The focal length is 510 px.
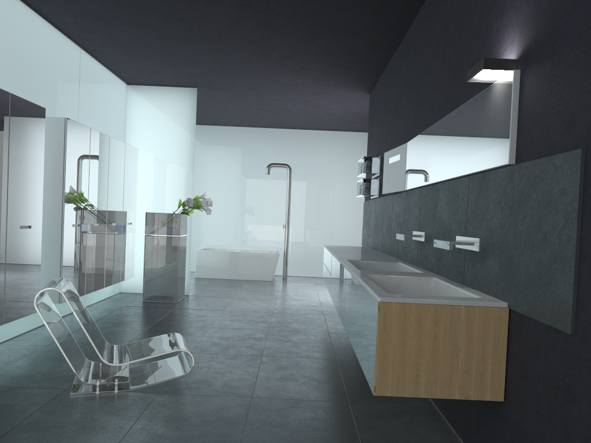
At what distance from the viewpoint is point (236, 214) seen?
517 inches

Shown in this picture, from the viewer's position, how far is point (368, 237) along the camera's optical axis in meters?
8.45

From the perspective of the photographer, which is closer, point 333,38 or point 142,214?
point 333,38

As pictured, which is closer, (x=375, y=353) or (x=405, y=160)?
(x=375, y=353)

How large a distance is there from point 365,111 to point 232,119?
3.34 metres

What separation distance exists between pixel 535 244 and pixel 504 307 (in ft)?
1.54

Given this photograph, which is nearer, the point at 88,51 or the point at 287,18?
the point at 287,18

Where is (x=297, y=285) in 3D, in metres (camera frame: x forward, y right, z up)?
(11.50, 0.05, -1.18)

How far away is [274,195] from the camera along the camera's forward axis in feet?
43.0

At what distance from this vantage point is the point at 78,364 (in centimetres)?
433

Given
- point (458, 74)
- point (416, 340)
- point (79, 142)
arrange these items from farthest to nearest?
point (79, 142) > point (458, 74) > point (416, 340)

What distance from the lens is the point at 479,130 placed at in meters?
3.39

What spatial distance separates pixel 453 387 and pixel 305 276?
406 inches

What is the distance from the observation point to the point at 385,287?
4.08 m

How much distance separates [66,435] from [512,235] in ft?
10.1

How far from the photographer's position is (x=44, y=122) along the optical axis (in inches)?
217

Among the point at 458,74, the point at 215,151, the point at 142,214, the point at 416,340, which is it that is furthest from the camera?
the point at 215,151

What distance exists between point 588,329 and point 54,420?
11.2 feet

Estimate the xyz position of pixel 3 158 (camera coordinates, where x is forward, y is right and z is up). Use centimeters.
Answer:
(478, -273, 70)

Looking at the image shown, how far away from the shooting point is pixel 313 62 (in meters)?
7.44

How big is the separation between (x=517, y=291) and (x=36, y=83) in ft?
19.1

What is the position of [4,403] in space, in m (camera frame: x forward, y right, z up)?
(3.89, -2.21, -1.30)

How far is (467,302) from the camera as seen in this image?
286 cm
